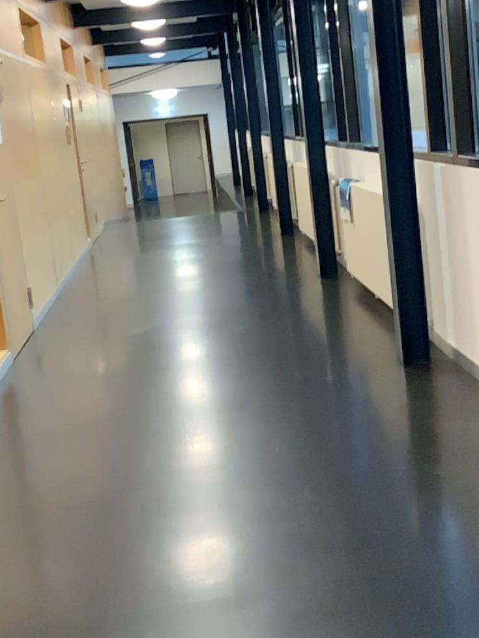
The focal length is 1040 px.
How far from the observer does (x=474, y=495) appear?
3.71m

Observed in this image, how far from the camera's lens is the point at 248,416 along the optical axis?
496 cm

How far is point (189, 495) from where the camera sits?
4.06 meters

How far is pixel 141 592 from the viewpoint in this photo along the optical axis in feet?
10.7

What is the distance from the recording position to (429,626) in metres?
2.84

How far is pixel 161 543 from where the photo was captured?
3.62 metres

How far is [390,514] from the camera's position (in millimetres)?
3635

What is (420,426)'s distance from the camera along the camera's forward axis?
455 centimetres
